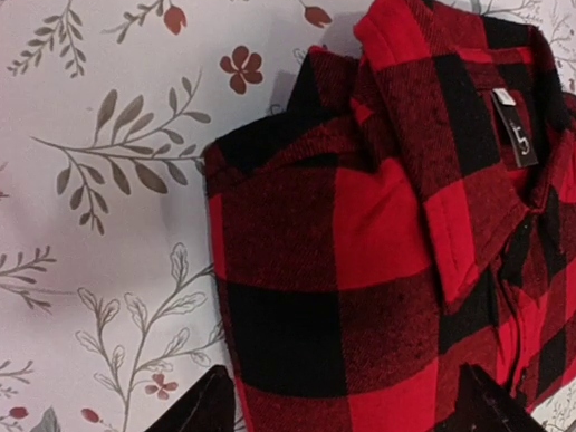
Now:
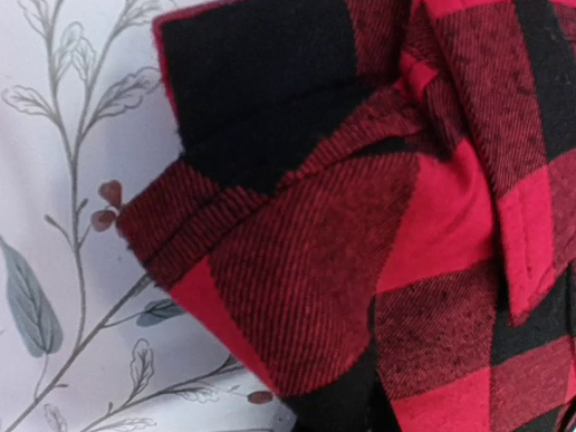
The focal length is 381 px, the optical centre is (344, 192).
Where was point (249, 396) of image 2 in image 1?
hidden
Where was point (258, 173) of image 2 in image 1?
moved
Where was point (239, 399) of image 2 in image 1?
hidden
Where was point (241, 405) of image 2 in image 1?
hidden
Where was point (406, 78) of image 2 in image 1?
moved
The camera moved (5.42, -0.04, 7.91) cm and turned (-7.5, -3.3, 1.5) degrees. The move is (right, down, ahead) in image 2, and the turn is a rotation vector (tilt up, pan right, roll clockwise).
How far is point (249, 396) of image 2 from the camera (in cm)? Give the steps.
Same point in image 1: hidden, so can't triangulate
Depth by eye ≈ 10.1 cm
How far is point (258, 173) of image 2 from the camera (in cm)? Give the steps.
Same point in image 1: it moved, so can't triangulate
Depth by eye ≈ 5.9 cm
